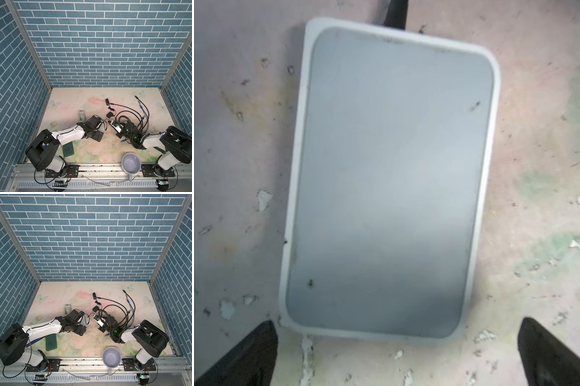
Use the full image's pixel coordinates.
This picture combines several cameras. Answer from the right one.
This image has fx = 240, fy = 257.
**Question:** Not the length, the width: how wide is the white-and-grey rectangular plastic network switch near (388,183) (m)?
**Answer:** 0.071 meters.

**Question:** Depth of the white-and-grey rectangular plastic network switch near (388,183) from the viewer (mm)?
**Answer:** 90 millimeters.

